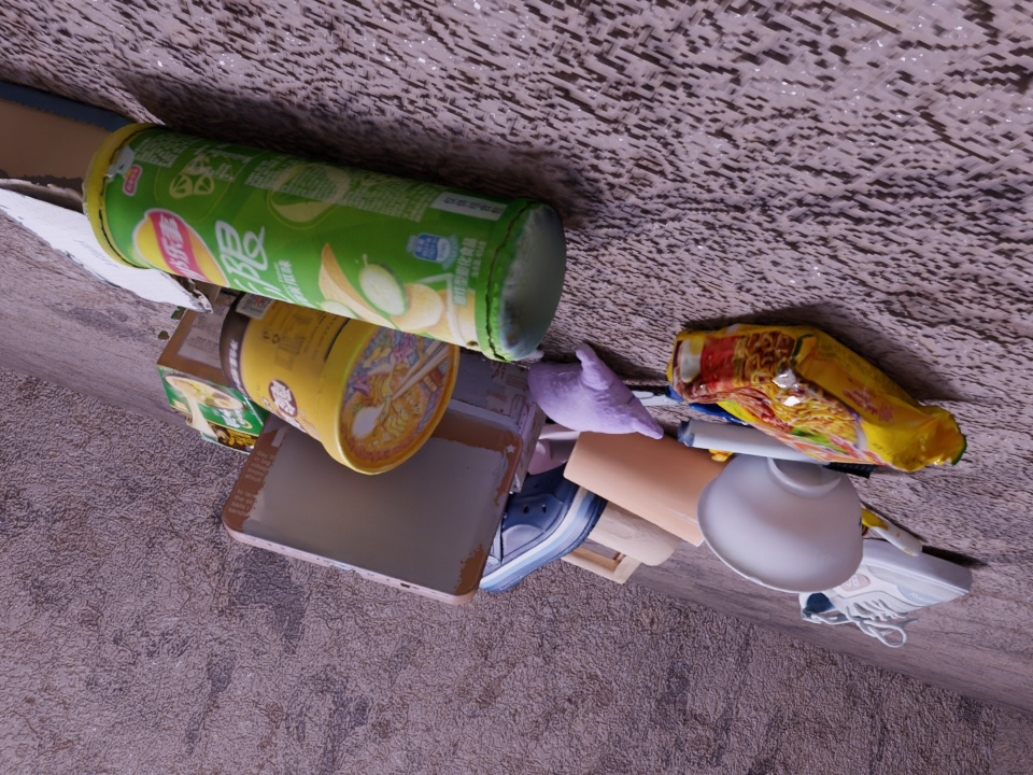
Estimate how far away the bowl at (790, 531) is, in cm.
66.8
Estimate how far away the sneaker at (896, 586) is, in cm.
99.7
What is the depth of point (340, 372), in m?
0.58
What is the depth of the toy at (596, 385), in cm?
66.9
